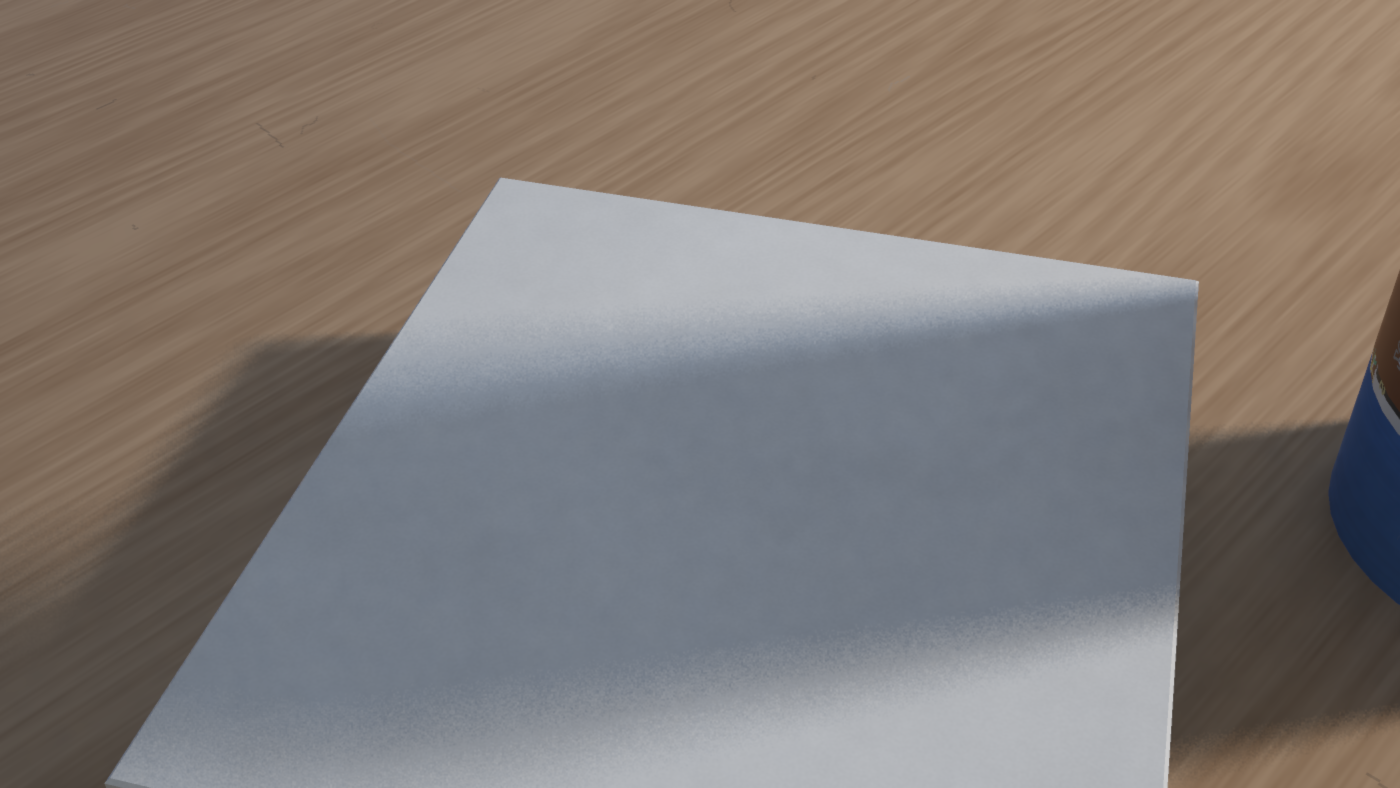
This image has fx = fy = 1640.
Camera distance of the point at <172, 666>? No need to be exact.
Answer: 14 inches.
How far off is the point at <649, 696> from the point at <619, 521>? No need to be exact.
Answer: 2 inches.
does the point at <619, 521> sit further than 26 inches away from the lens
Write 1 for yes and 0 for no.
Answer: 0
